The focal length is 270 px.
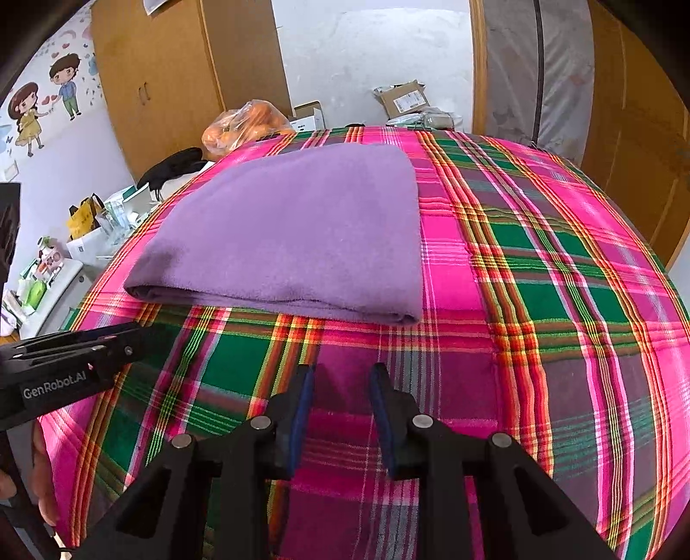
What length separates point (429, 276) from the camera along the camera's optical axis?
170 mm

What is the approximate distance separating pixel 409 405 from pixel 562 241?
0.227 metres

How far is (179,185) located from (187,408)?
732mm

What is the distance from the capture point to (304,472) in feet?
0.332

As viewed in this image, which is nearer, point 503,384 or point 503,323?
point 503,384

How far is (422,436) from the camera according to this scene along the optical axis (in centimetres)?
7.1

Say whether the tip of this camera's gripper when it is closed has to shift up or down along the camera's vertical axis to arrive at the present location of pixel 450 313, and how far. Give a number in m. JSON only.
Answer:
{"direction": "up", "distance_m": 0.030}

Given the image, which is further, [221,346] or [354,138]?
[354,138]

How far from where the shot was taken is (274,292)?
13.3 centimetres

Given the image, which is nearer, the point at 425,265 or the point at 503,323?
the point at 503,323

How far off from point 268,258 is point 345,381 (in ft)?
0.269

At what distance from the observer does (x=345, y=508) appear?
89 mm

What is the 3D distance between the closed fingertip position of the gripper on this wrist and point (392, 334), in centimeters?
3.5

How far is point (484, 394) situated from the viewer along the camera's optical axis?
11.4cm

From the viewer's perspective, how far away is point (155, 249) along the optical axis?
16.8 centimetres

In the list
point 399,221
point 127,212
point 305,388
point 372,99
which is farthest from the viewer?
point 372,99

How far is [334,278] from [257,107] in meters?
0.765

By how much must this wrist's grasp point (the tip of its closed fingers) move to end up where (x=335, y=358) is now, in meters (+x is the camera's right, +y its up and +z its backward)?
(-0.005, 0.007, -0.010)

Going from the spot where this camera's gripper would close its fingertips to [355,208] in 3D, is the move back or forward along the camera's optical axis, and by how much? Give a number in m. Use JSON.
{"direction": "forward", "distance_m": 0.036}

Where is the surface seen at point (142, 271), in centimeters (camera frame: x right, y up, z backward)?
(-14.9, 2.3, -15.5)

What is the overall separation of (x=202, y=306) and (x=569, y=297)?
0.893 ft

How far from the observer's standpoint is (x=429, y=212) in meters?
0.220

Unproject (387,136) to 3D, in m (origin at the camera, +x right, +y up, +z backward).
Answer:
(0.079, 0.294, -0.397)

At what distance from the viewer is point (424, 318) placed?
0.148m

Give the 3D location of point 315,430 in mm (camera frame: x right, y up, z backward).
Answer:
(-12, -61, -114)

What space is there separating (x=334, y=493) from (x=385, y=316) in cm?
8.9

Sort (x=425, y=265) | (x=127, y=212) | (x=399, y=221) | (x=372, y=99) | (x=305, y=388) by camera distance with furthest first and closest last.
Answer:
(x=372, y=99)
(x=127, y=212)
(x=425, y=265)
(x=399, y=221)
(x=305, y=388)
